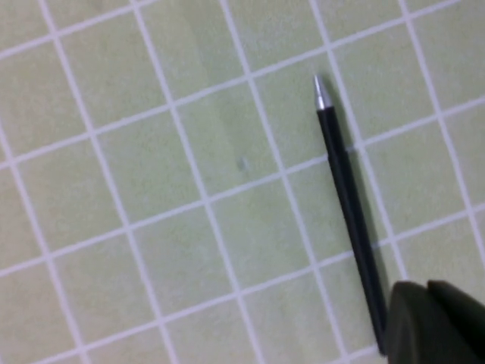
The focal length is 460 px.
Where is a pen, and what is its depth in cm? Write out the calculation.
Location: (339, 161)
Opposite edges: (317, 75), (384, 335)
Apparent size = √((384 − 317)² + (335 − 75)²) = 268 px
True size ≈ 13.1 cm
Distance from the camera = focal length × true size / apparent size = 460 × 13.1 / 268 = 22.5 cm
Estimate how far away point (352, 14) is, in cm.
20.9
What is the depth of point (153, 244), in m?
0.217
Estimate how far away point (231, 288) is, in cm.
22.2
